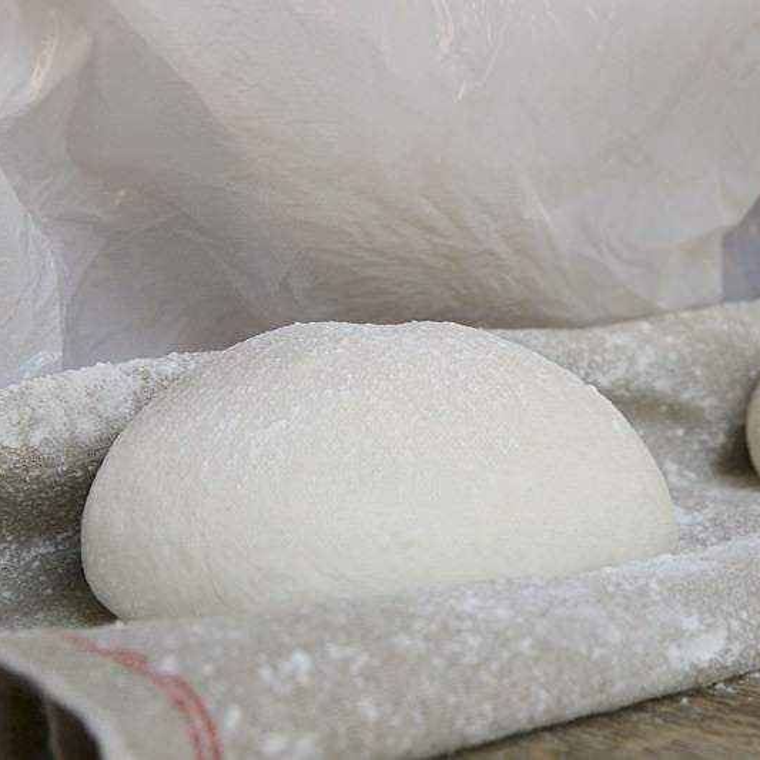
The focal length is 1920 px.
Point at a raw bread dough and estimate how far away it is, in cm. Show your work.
Location: (365, 472)
Edge pixels: (87, 502), (648, 451)
Size in the image = √((648 − 87)² + (502 − 451)²) = 563 px
Actual size ≈ 19.0 cm
Depth = focal length × actual size / size in the image = 1920 × 19.0 / 563 = 64.8 cm
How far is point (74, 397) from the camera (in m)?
0.691
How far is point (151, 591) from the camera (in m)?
0.642
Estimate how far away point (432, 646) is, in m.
0.547
